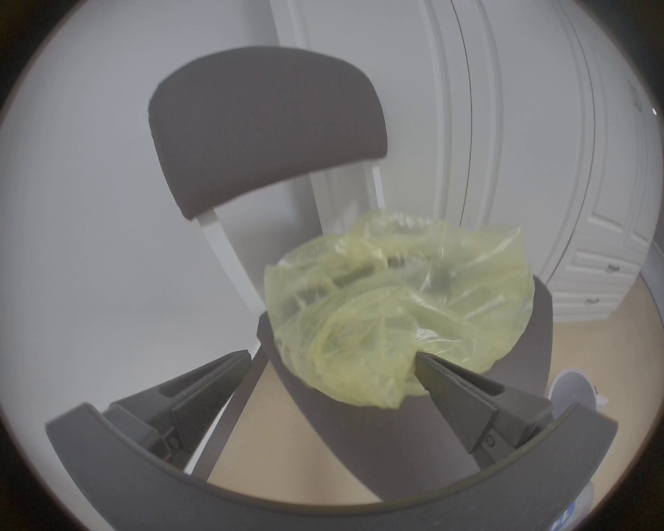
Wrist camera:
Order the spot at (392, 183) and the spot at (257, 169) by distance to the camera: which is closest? spot at (257, 169)
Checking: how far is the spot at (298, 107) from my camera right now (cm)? 19.1
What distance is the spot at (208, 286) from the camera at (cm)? 42.4
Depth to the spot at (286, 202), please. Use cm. 64.6
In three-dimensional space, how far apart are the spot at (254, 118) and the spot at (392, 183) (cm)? 34.1
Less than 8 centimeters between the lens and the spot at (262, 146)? no
